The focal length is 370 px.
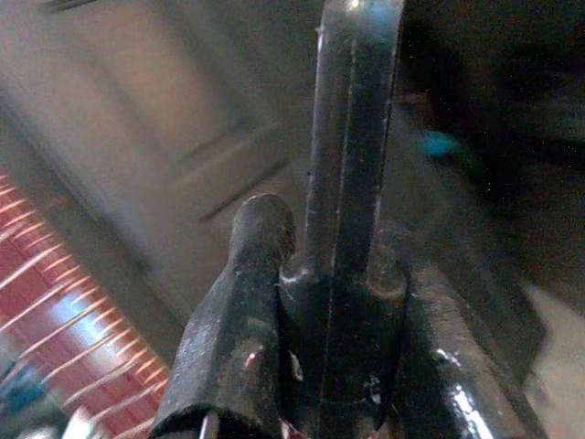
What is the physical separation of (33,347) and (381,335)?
2.146 feet

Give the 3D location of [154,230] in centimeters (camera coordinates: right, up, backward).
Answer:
(-23.6, -2.2, -62.7)

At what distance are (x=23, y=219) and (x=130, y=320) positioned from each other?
207mm

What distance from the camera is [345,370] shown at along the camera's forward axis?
6.4 centimetres

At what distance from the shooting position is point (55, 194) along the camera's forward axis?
0.564m

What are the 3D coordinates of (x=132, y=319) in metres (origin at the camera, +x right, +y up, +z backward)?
(-0.241, -0.152, -0.556)

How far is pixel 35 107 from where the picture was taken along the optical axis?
1.847ft

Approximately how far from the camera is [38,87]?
57.0 cm

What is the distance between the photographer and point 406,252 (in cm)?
7.5

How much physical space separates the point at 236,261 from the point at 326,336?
0.072 ft

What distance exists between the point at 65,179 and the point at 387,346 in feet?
2.088

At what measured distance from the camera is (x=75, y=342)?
0.537 meters

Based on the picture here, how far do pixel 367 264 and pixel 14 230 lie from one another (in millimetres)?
609

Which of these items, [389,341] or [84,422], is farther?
[84,422]

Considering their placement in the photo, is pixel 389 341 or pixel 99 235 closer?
pixel 389 341

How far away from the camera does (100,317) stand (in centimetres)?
52.9

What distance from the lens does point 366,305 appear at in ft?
0.199

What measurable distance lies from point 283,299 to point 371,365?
1.9cm

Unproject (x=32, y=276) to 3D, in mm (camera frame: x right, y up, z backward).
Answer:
(-369, -83, -524)

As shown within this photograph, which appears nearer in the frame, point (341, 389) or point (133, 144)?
point (341, 389)

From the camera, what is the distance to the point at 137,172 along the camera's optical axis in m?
0.630
